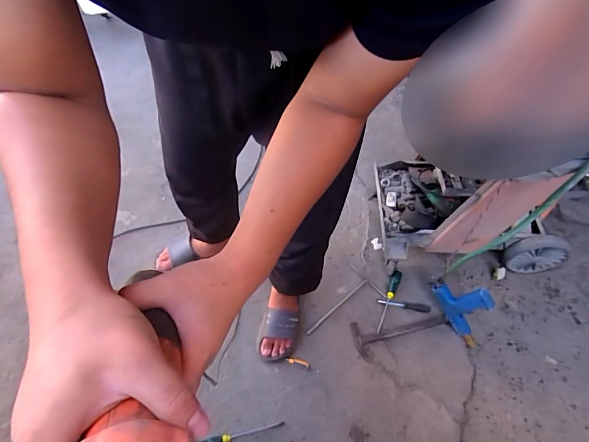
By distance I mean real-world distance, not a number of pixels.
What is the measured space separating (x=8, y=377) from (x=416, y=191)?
1.34 metres

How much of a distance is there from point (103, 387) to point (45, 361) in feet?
0.13

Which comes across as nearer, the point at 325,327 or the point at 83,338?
the point at 83,338

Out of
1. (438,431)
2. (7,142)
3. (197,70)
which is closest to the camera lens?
(7,142)

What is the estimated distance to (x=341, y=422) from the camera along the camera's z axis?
98.8 centimetres

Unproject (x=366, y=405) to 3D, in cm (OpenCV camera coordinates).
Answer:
(20.1, 51.1, 101.6)

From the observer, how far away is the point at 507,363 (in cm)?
109.4

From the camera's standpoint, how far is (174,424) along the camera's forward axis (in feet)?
0.70

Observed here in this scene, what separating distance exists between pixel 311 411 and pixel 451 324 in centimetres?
49.8

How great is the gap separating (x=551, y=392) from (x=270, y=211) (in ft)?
3.75

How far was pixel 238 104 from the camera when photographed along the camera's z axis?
2.011 feet

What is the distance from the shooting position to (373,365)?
1076 mm

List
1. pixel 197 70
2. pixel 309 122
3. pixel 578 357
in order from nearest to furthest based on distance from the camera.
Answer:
1. pixel 309 122
2. pixel 197 70
3. pixel 578 357

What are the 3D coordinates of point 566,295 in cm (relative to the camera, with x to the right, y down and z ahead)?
(91.3, 25.1, 119.6)

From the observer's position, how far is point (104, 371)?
0.697 ft

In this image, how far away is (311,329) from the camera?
112.6 cm

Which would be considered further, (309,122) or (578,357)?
(578,357)

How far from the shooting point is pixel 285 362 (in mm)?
1071

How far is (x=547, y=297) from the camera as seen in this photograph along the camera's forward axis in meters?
1.19

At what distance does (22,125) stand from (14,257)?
46.29 inches

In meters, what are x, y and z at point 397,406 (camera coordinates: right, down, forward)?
(0.290, 0.515, 1.015)

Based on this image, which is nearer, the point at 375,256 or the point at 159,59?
the point at 159,59

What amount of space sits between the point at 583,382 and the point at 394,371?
561mm
